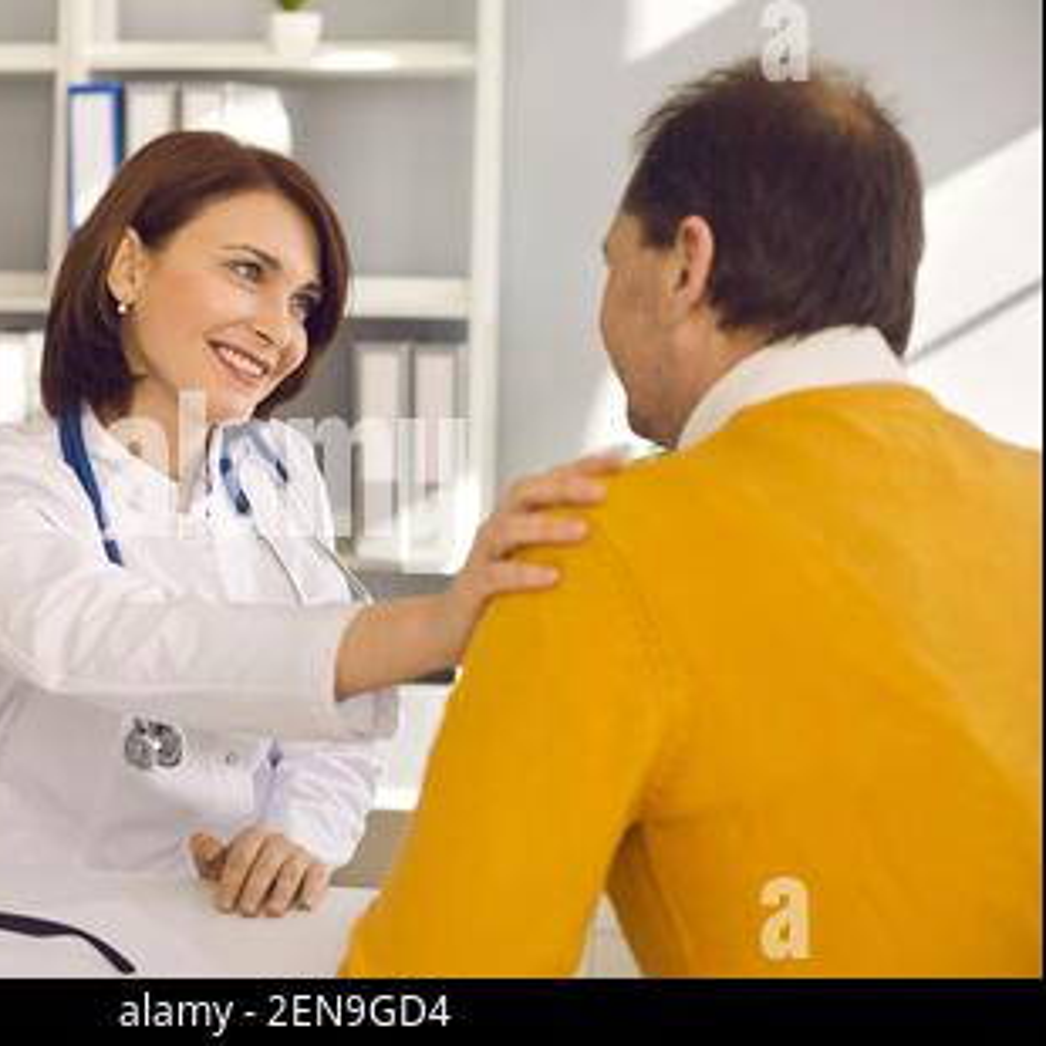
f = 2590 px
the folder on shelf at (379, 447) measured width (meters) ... 0.068
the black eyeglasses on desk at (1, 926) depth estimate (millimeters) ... 2033
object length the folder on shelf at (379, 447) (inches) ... 12.2
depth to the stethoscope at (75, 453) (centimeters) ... 241.7
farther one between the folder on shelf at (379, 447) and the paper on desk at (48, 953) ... folder on shelf
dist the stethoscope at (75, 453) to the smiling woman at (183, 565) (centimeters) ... 15.6
